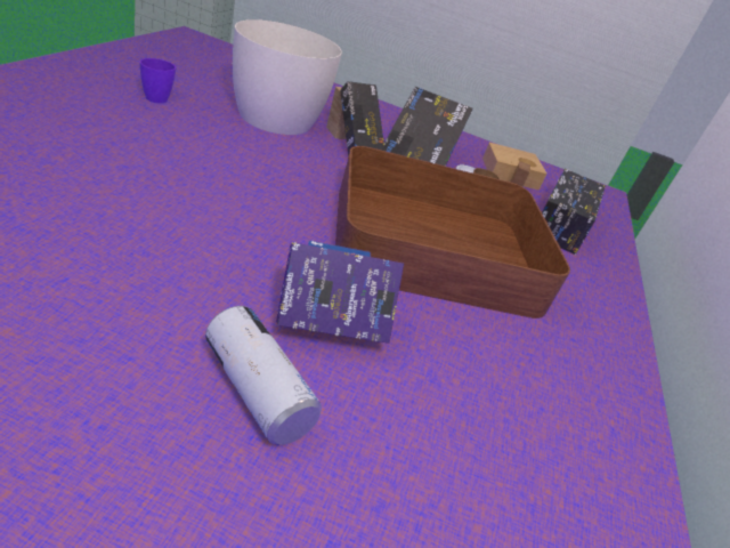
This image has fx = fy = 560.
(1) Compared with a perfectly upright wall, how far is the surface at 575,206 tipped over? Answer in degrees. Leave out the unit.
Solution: 88
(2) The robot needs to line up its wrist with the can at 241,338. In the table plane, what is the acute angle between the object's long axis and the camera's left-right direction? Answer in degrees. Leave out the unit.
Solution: 54
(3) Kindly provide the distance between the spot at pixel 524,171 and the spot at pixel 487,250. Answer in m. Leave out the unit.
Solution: 0.27
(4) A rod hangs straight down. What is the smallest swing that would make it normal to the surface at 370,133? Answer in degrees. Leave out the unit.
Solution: 41
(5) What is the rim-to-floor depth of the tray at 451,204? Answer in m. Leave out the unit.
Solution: 0.07
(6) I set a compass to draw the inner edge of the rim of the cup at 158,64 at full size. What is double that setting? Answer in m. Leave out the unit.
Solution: 0.05
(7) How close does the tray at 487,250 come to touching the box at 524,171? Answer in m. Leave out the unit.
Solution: 0.14
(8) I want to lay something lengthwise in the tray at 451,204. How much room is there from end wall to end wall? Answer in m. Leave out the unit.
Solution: 0.29
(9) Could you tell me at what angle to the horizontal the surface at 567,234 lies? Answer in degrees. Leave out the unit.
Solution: 90
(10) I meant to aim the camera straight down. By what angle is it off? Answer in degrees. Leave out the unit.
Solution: 56
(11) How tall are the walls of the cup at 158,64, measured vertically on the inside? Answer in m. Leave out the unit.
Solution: 0.06
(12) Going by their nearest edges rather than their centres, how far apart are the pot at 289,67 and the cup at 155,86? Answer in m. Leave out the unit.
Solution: 0.10
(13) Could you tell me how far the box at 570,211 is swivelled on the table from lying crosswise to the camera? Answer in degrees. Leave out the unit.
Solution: 63
